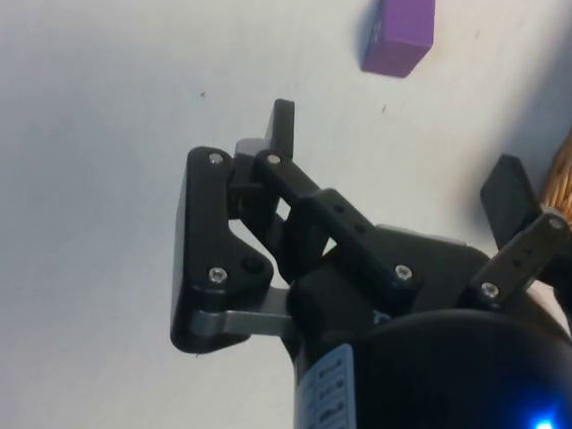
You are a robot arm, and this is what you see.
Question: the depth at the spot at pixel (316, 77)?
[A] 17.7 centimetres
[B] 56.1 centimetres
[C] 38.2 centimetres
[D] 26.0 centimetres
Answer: [C] 38.2 centimetres

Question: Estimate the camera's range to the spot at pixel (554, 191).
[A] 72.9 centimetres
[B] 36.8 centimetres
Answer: [B] 36.8 centimetres

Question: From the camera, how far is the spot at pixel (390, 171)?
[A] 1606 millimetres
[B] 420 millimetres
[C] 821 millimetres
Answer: [B] 420 millimetres

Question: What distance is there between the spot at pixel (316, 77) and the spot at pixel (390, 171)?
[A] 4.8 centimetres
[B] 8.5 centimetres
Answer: [B] 8.5 centimetres

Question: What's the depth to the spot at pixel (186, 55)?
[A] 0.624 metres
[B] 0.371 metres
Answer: [B] 0.371 metres

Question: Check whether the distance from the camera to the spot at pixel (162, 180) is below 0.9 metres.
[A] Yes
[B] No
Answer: [A] Yes

